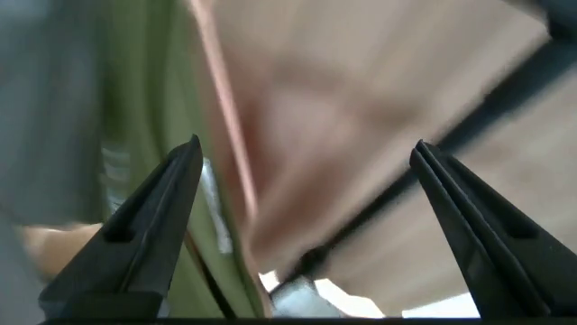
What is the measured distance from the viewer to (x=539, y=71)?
19.7 cm

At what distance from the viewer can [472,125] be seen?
0.233 metres

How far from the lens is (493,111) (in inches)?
8.72
